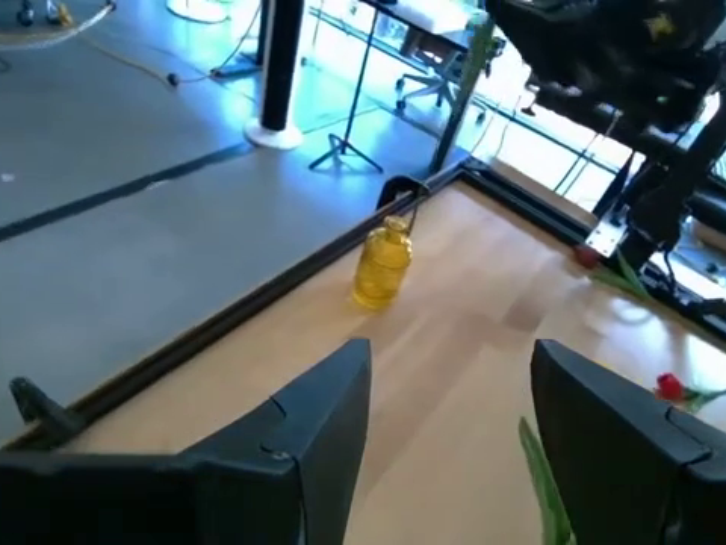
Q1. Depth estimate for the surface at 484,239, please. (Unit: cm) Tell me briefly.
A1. About 85 centimetres.

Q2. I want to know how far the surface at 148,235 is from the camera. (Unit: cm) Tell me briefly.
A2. Roughly 178 centimetres.

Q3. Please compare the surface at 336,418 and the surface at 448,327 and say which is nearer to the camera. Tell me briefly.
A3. The surface at 336,418 is the nearer one.

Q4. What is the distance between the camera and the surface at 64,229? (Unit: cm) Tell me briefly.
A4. Roughly 171 centimetres.

